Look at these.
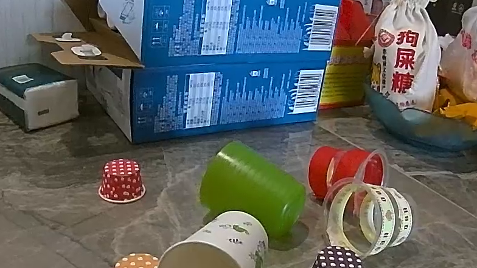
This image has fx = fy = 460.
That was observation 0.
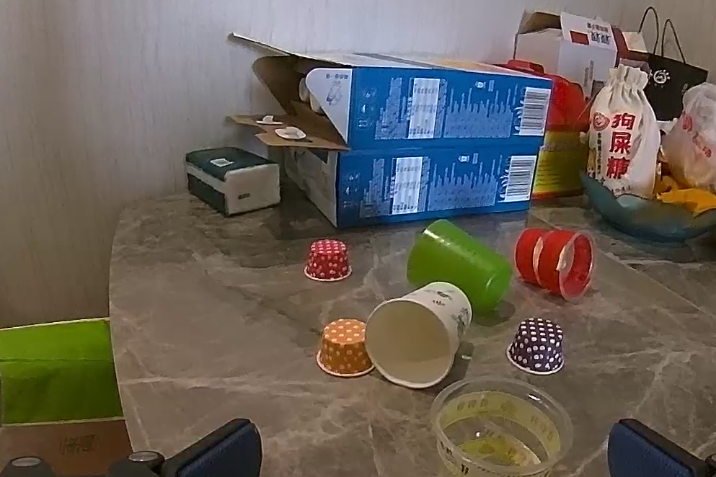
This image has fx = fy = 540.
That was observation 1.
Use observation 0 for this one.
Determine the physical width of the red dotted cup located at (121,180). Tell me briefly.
Close to 45 mm.
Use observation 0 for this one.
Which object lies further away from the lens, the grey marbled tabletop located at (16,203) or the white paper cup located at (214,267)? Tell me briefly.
The grey marbled tabletop is farther.
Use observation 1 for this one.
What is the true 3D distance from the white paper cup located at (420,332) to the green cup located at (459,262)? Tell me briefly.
Around 123 mm, point to point.
